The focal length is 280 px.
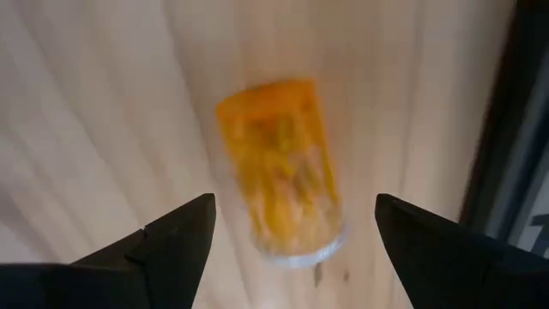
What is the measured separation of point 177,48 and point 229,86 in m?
0.026

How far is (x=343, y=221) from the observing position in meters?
0.162

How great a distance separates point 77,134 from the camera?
13.4 cm

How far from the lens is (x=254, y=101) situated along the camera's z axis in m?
0.119

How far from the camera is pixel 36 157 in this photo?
0.140 metres

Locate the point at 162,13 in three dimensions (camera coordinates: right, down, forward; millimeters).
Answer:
(-42, -56, 108)

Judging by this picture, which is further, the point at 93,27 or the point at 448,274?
the point at 93,27

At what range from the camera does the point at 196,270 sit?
0.285 ft

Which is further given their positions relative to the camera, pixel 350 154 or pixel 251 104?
pixel 350 154

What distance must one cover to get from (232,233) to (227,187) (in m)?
0.034

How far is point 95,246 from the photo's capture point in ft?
0.563

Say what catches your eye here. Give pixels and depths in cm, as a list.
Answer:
- orange bottle (279, 172): 12.9 cm

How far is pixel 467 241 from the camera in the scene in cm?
6.6

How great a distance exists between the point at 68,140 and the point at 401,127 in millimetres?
162

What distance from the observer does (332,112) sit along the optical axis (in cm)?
12.9

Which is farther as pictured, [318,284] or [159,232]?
[318,284]

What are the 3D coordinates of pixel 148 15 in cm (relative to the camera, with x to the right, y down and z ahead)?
(-4.8, -5.5, 10.8)

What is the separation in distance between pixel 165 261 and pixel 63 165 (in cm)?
11.3
